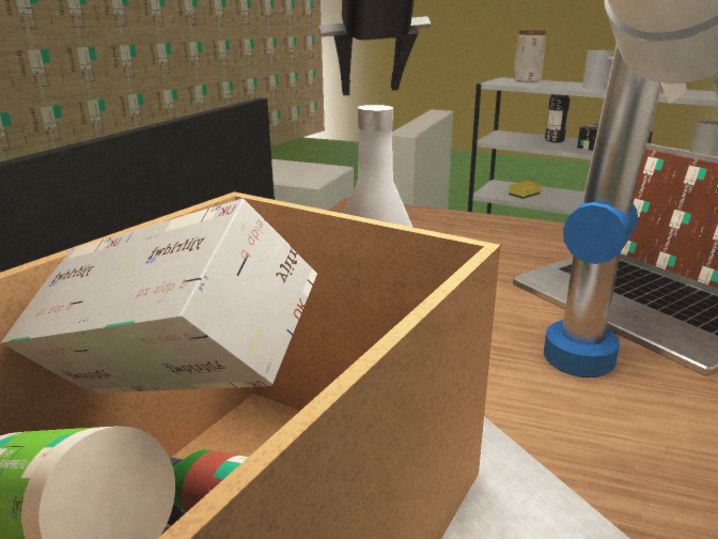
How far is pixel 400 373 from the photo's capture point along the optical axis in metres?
0.31

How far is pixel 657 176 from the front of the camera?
2.892 ft

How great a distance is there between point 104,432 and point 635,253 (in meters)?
0.86

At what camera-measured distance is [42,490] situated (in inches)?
9.74

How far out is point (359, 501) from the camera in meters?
0.30

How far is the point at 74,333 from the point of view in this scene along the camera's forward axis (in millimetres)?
330

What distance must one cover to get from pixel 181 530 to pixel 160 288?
0.14 m

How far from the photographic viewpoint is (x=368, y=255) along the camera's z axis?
0.48m

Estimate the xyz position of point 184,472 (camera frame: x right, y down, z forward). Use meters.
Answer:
(-0.128, 0.150, 0.442)

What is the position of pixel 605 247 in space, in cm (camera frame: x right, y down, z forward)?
(25.5, -2.3, 58.8)

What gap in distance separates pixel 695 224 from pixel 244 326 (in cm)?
77.8

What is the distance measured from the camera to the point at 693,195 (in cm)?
83.7

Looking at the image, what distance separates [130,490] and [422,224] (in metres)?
0.91

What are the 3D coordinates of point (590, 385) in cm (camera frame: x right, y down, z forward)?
(25.9, 13.0, 63.7)

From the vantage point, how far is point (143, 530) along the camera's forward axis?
27.6 centimetres

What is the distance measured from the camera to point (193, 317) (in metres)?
0.28
